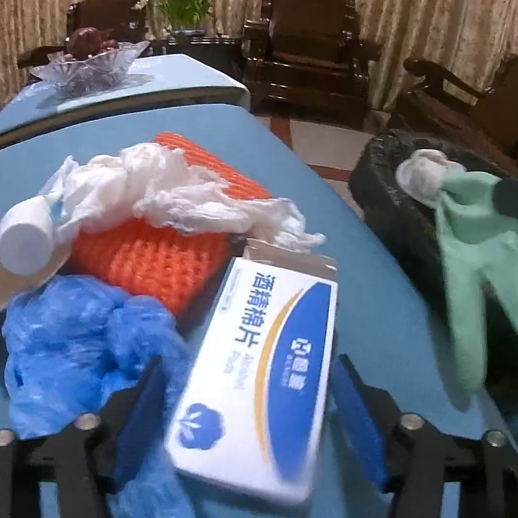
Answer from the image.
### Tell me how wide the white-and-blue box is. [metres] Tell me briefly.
Looks like 0.052m.

